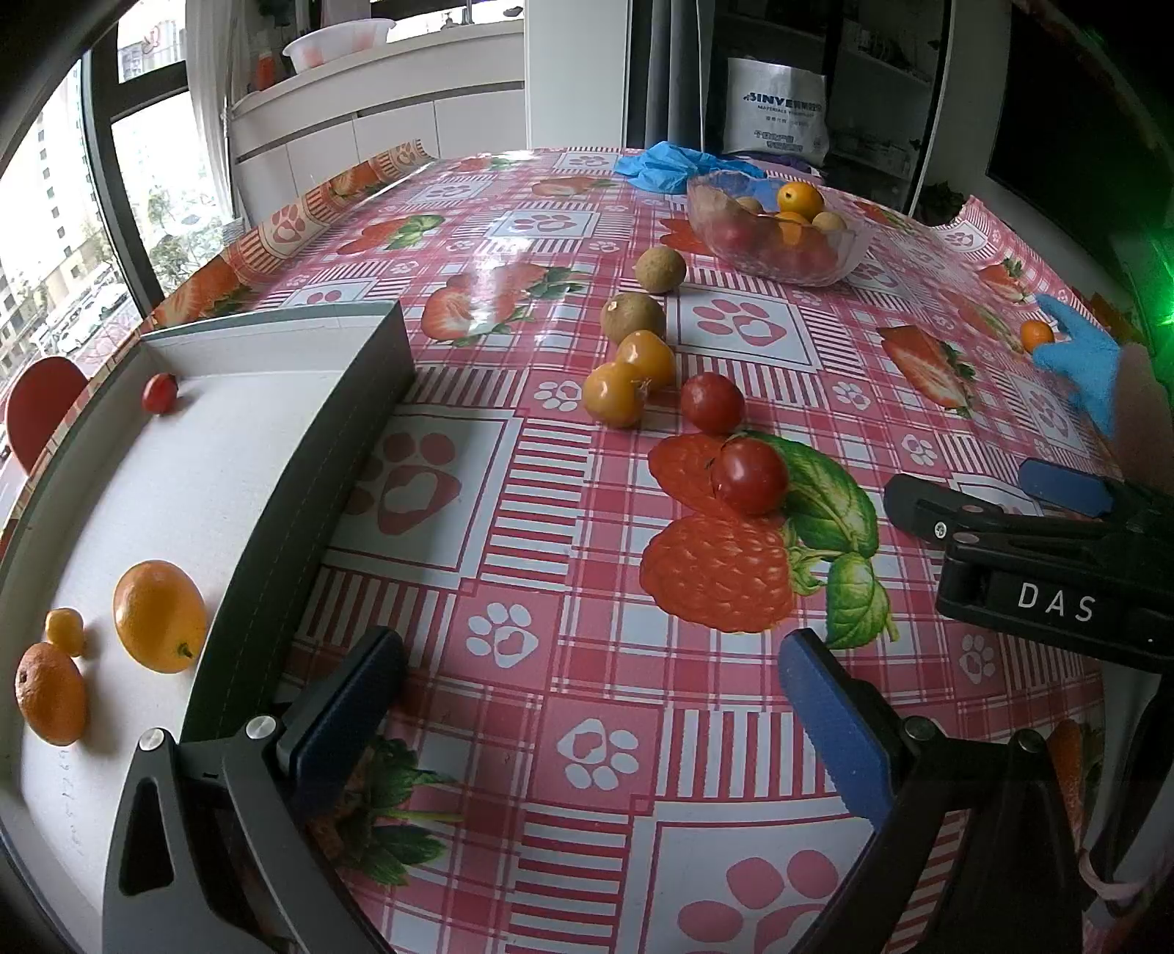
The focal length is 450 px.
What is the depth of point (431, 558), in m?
0.13
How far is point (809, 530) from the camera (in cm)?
13.6
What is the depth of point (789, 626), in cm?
11.8
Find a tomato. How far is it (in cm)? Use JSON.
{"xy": [711, 398], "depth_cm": 14.9}
